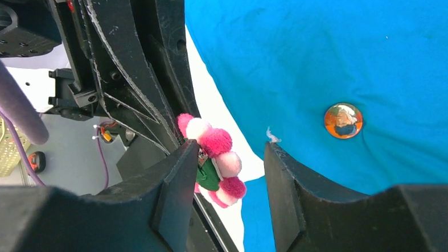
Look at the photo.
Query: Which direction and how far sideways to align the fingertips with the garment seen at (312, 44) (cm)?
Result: Right by 10.7 cm
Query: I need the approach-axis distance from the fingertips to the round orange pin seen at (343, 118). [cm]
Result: 10.8 cm
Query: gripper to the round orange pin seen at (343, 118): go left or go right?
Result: Right
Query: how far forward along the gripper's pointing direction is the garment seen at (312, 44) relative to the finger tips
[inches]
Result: 8.1 in
